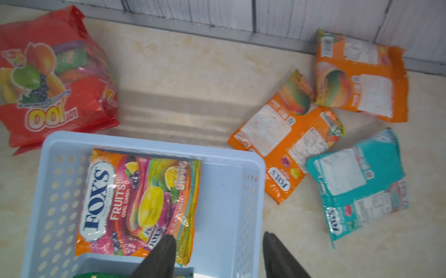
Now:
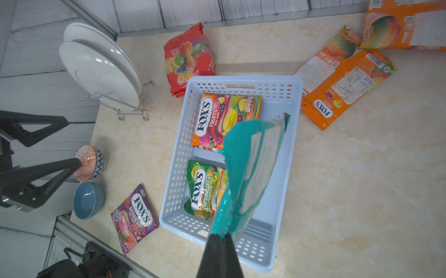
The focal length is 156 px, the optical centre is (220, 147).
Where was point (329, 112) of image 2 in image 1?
[287, 183]
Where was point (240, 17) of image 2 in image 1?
[157, 14]
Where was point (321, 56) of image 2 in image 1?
[274, 106]
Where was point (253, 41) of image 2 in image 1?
[181, 62]
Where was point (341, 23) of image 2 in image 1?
[290, 63]
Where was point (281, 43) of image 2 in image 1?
[223, 74]
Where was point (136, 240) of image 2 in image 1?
out of view
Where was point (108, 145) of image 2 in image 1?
out of view
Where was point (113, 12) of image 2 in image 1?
out of view
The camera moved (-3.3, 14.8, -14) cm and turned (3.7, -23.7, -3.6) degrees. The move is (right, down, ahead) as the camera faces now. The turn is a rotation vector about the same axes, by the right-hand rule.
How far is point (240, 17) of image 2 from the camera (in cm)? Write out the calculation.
In image 1: (157, 14)
Lens distortion: small, but non-square pixels can throw off triangulation
Depth ≈ 44.6 cm
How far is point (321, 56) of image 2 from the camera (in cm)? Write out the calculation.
In image 1: (274, 106)
Lens distortion: small, but non-square pixels can throw off triangulation
Depth ≈ 34.4 cm
